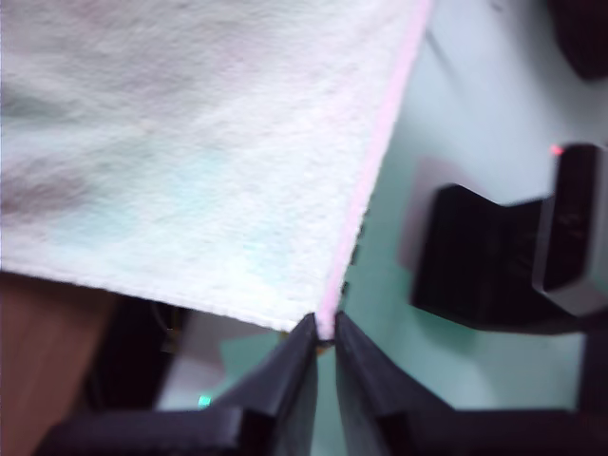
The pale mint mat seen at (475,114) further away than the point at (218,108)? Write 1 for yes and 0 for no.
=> 1
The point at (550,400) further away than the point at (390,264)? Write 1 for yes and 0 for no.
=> 1
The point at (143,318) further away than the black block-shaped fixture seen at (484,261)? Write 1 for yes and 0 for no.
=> 0
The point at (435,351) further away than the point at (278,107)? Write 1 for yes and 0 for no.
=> 1
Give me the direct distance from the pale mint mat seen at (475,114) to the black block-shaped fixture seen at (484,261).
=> 11.8 centimetres.
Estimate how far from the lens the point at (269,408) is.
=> 8.0 centimetres.
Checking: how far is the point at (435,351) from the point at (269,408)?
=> 22.2 centimetres.
